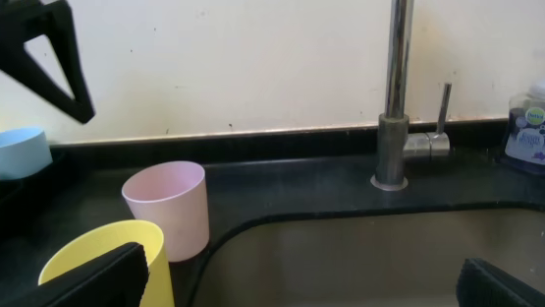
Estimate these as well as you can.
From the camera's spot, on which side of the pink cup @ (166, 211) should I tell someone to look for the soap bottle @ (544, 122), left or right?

Right.

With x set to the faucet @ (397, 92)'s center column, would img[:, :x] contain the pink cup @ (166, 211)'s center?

Yes.

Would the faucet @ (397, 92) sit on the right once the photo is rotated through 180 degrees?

No.

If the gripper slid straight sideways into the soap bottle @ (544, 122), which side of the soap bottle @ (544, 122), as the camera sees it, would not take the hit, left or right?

Right.

